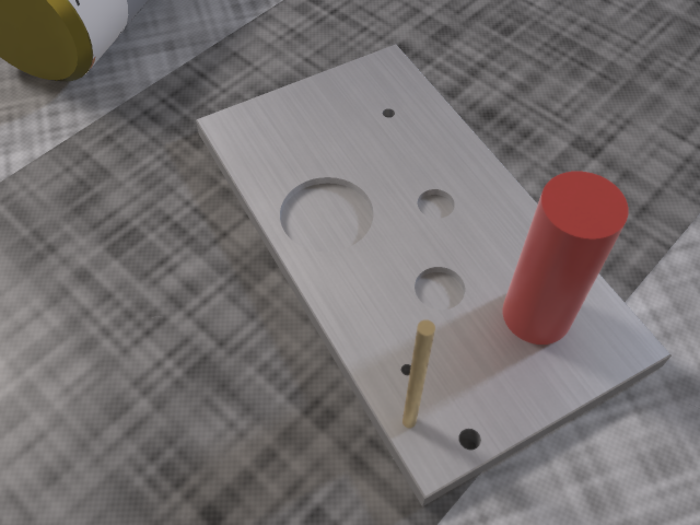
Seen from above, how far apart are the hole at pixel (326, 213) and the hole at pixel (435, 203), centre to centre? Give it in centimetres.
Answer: 4.2
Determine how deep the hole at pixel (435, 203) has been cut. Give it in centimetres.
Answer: 0.3
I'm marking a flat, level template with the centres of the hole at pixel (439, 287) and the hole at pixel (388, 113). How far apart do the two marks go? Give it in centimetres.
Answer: 8.6
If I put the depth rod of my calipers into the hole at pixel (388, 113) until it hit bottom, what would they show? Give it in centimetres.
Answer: 0.4
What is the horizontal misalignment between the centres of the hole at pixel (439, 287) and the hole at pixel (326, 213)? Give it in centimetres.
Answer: 5.2
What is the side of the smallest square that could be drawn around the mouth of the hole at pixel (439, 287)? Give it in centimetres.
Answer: 1.8
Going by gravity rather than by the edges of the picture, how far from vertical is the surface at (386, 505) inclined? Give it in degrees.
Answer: 90
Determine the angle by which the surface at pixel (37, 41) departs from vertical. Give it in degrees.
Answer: 0
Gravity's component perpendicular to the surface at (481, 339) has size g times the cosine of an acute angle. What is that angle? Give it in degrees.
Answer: 0
